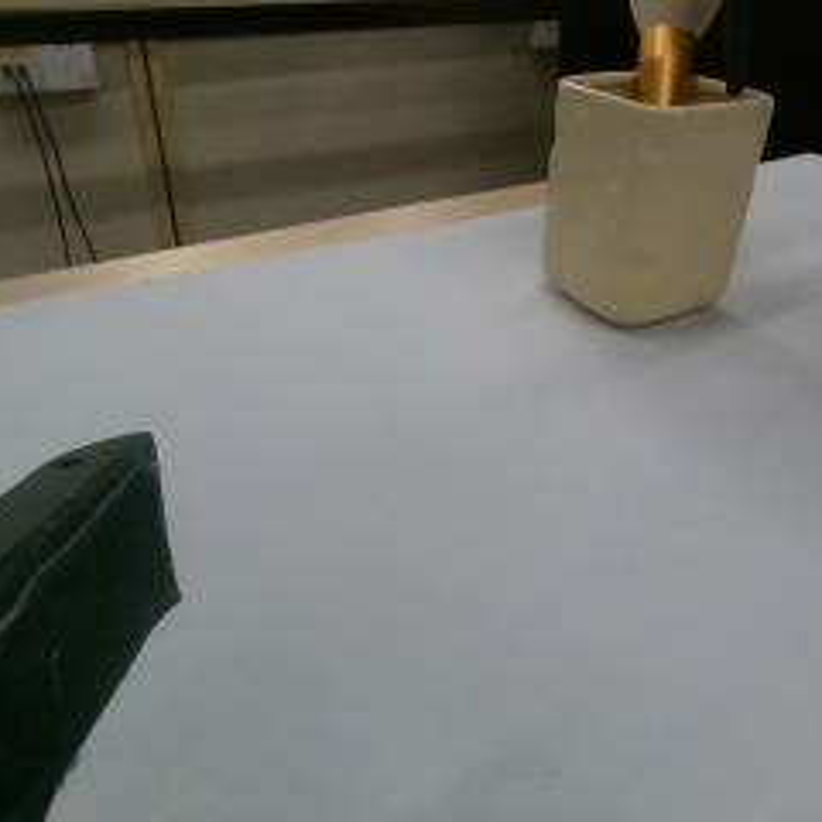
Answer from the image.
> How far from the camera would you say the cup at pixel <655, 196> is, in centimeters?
About 33.5 cm
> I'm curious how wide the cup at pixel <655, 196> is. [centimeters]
About 9.8 cm
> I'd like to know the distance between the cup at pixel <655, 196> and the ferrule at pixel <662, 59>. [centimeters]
About 8.4 cm
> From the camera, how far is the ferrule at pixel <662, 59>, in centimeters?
About 36.6 cm
